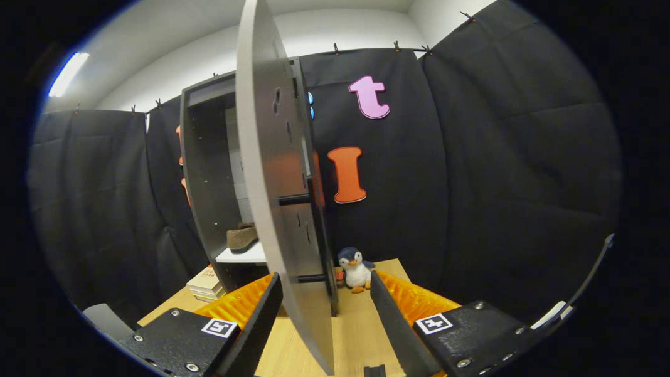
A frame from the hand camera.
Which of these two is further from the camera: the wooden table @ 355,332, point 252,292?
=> The wooden table @ 355,332, I'd say.
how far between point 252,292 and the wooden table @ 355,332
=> Estimated: 23.3 in.
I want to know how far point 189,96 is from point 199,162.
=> About 9.8 in, straight-line.
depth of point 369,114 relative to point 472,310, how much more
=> 34.6 in behind.
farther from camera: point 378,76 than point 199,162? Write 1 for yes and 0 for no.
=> 1
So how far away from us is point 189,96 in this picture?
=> About 17.6 in from the camera.
